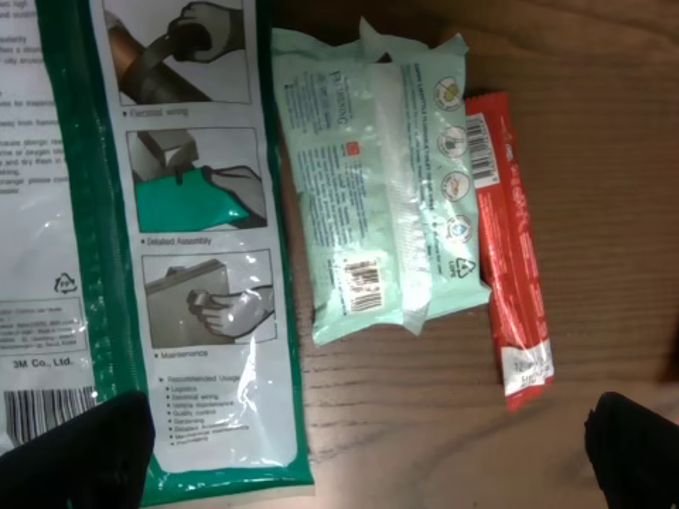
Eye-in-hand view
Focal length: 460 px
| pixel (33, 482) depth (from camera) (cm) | 6.6 |
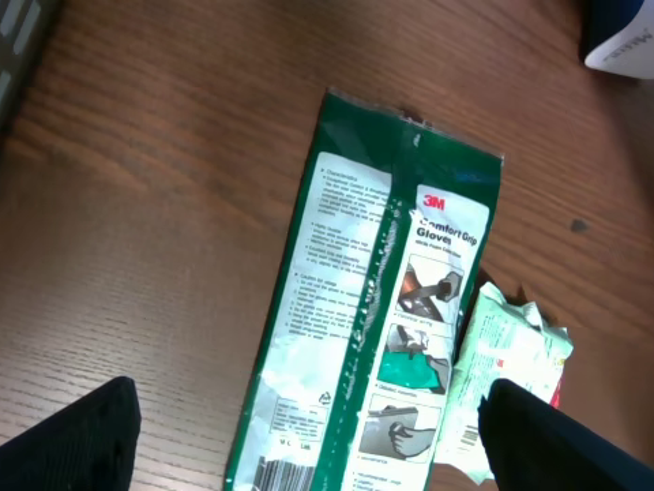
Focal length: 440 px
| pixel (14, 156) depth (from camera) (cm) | 24.1 |
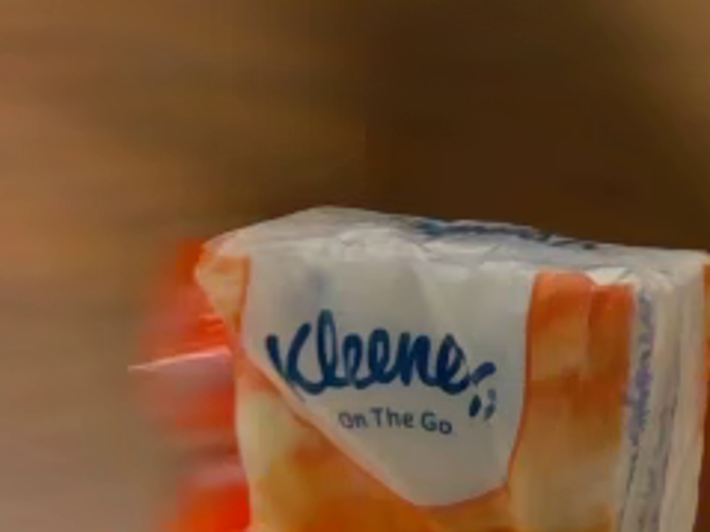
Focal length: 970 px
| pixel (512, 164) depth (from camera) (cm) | 22.7 |
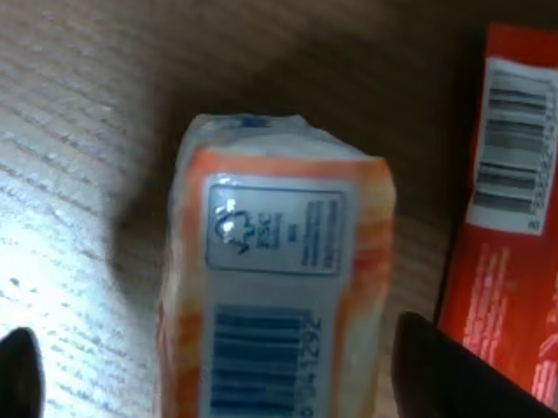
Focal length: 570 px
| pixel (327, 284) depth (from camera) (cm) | 7.8 |
